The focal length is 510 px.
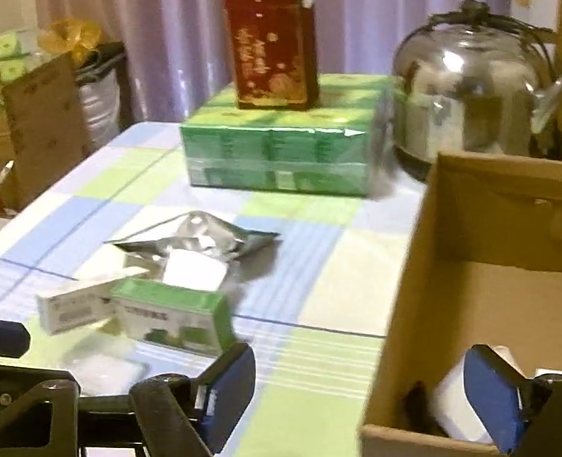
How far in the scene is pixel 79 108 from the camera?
1.59 meters

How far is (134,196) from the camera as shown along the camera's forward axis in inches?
28.95

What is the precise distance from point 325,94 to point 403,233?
0.27m

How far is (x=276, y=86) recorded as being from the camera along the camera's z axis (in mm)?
680

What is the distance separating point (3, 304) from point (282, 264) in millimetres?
340

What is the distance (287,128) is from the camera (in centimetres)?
64.8

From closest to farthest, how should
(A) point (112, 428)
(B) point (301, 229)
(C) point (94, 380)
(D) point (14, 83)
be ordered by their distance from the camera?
1. (A) point (112, 428)
2. (C) point (94, 380)
3. (B) point (301, 229)
4. (D) point (14, 83)

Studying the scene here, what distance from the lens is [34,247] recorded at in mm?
649

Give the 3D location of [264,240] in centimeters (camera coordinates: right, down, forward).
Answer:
(-1.9, 1.3, 57.6)

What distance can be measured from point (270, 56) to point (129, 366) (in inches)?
16.68

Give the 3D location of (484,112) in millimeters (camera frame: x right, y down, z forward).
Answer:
(258, -150, 617)

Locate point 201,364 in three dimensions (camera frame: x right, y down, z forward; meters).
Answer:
(-0.074, 0.121, 0.450)

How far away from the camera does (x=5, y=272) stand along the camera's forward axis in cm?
60.7

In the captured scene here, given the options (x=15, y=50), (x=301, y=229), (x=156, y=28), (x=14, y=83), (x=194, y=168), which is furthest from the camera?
(x=156, y=28)

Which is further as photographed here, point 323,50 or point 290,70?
point 323,50

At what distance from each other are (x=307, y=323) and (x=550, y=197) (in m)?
0.27

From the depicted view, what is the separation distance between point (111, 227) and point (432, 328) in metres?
0.43

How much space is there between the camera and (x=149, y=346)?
0.48 meters

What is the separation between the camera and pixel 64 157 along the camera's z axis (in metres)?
1.52

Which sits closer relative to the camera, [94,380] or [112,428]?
[112,428]

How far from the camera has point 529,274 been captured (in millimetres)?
495

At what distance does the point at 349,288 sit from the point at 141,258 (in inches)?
9.92

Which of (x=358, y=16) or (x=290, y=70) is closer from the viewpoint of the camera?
(x=290, y=70)
